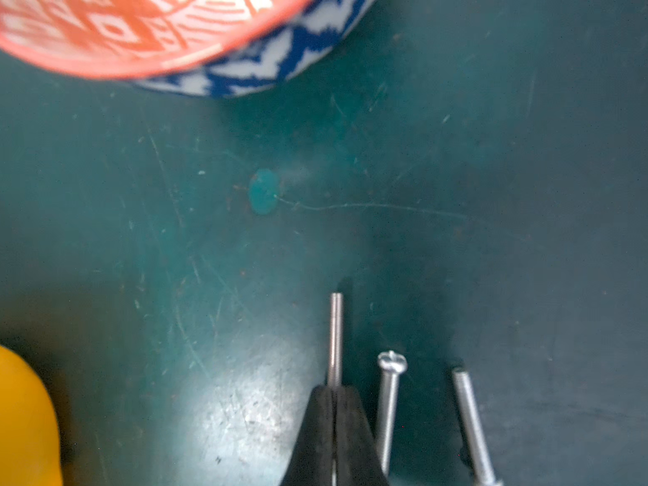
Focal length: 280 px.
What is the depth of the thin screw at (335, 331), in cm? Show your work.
Actual size ~ 3.0 cm
Endpoints: (334, 387), (337, 292)
Size in pixels = sqrt((337 - 334)**2 + (387 - 292)**2) = 95 px
Distance = focal length * actual size / size in pixels = 280 * 3.0 / 95 = 8.8 cm
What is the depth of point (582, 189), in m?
0.087
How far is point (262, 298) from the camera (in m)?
0.103
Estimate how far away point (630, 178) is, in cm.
8.5
